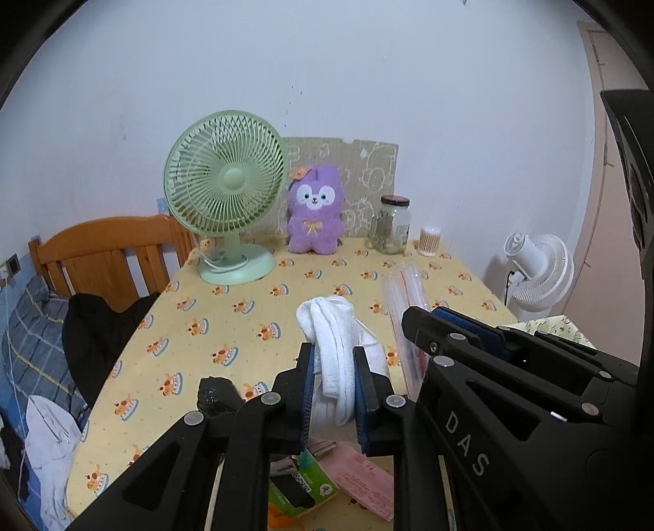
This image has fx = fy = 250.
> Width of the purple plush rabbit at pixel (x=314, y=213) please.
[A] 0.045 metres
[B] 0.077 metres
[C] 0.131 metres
C
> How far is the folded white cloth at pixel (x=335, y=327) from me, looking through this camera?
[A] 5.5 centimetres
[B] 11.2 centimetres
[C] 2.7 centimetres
B
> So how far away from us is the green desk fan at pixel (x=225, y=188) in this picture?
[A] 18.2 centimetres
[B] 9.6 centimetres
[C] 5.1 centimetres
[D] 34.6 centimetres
D
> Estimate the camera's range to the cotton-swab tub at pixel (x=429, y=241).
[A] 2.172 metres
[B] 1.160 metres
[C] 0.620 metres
C
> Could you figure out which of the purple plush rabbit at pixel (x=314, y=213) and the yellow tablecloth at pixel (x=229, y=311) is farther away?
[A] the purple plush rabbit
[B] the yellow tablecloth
A
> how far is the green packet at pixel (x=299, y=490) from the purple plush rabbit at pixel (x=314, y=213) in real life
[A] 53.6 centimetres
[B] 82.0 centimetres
A
